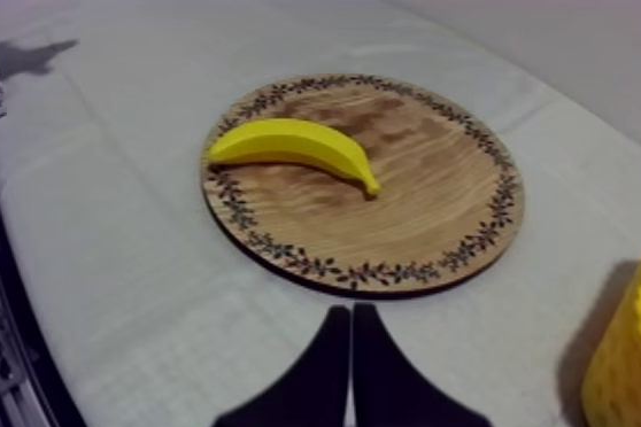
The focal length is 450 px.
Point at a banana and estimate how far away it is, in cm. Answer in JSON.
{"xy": [277, 140], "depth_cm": 37.5}
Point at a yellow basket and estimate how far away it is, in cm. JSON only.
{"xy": [635, 398], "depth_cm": 21.2}
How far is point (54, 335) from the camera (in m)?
0.249
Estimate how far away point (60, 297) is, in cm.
27.0
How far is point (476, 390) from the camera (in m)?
0.279
